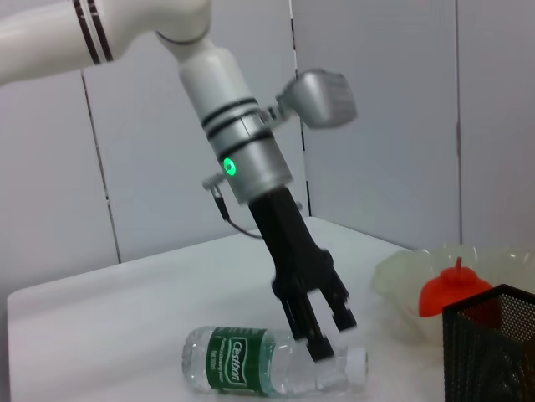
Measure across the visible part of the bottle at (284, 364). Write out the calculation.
Physical span ≈ 17.9 cm
Endpoints: (182, 356), (366, 371)
Span in pixels = √((366 - 182)² + (371 - 356)²) = 185 px
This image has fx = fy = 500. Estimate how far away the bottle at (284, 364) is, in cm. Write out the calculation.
Distance = focal length × physical span / span in pixels = 500 × 17.9 / 185 = 48.4 cm
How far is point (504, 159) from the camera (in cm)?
64.0
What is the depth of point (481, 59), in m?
0.636
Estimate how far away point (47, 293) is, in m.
0.822
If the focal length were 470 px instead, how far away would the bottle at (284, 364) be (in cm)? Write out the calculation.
Distance = focal length × physical span / span in pixels = 470 × 17.9 / 185 = 45.5 cm
